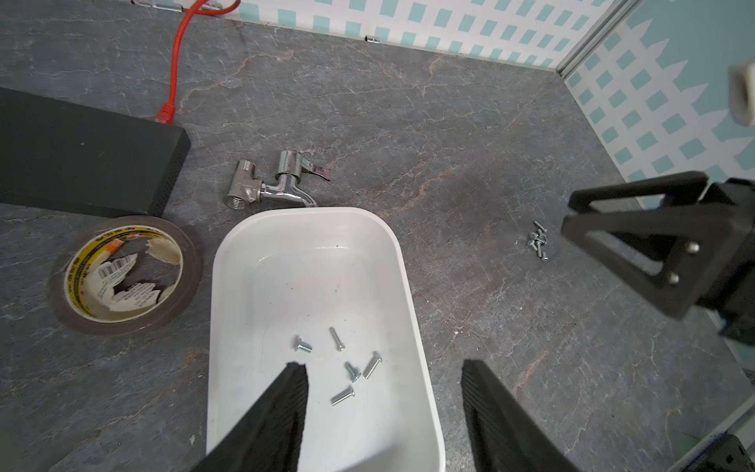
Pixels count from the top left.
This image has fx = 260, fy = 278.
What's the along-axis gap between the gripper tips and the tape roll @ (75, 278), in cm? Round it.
12 centimetres

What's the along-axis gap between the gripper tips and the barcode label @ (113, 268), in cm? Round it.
13 centimetres

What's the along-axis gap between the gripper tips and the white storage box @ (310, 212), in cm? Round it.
17 centimetres

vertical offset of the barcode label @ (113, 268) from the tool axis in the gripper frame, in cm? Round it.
Down: 5 centimetres

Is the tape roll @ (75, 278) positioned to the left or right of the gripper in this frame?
Left

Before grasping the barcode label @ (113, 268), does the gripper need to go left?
Yes

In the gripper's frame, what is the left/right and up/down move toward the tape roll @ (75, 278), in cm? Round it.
Left: 25 centimetres, down: 5 centimetres

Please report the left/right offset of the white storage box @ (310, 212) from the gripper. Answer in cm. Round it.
Left: 7 centimetres

